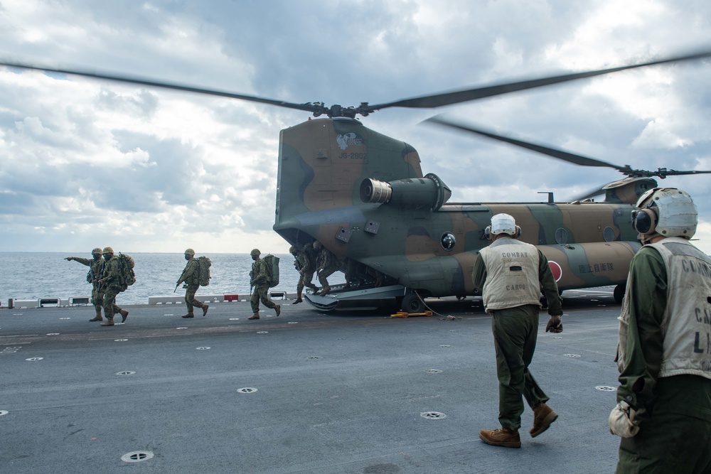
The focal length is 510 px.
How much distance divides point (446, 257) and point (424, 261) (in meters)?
0.69

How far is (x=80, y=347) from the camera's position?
8000mm

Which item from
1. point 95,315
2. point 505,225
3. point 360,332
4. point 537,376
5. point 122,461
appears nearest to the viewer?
point 122,461

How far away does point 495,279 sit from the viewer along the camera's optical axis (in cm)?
420

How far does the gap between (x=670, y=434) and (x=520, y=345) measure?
188 centimetres

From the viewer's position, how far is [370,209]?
40.2 ft

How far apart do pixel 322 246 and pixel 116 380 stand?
267 inches

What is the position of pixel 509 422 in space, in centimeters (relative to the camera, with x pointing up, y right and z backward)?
(-142, 117, -387)

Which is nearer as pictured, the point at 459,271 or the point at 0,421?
the point at 0,421

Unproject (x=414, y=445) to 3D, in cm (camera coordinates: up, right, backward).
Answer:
(-161, 46, -390)

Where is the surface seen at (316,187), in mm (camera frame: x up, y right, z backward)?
(1205, -939, -12273)

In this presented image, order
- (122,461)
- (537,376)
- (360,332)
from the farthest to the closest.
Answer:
(360,332) > (537,376) > (122,461)

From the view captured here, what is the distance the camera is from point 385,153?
1281 cm

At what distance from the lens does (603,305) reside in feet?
47.0

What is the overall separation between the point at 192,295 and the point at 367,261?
417cm

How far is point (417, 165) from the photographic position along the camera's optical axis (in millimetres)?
13359

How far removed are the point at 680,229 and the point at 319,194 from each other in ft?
33.4

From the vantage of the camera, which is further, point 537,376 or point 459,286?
point 459,286

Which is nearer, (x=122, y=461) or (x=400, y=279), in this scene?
(x=122, y=461)

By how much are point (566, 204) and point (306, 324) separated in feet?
29.1

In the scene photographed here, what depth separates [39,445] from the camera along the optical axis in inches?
153

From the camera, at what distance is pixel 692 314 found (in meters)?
2.23

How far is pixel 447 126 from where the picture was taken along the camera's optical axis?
10648mm
